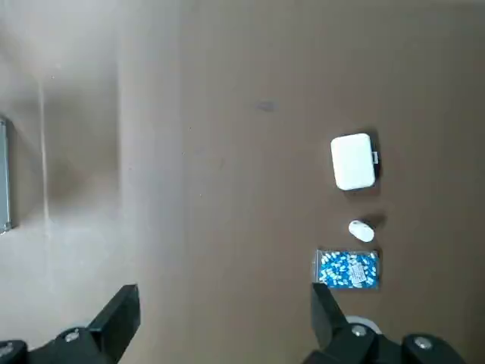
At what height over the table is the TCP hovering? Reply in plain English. The tips are 47 cm up.
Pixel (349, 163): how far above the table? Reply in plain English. It's 3 cm up.
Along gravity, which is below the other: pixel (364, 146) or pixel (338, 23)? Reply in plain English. It's pixel (338, 23).
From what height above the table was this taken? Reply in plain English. The camera is at 62 cm.
